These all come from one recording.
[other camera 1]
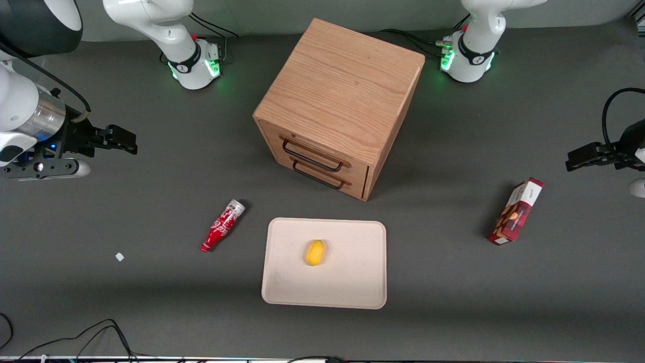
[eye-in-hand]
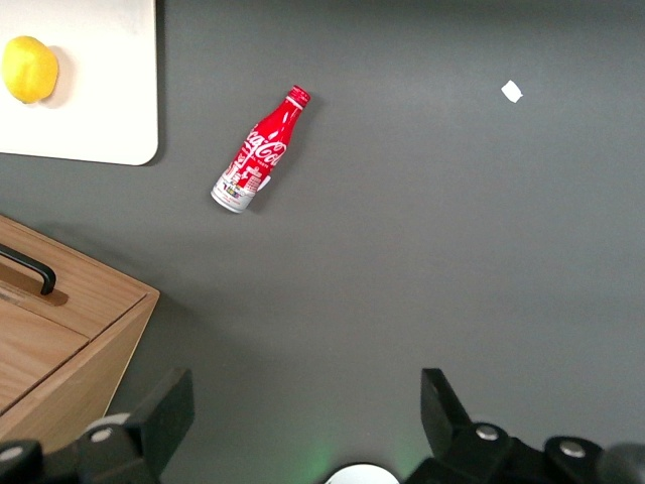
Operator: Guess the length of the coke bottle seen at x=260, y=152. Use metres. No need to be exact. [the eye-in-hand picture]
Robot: Approx. 0.19 meters.
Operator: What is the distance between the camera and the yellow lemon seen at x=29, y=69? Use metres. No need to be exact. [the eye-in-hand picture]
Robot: Approx. 0.49 meters.
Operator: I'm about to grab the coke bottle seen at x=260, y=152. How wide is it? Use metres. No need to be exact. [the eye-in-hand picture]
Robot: Approx. 0.05 meters.
